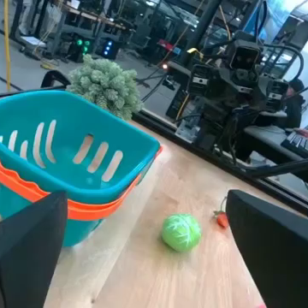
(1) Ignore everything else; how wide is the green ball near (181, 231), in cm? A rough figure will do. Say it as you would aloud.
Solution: five centimetres
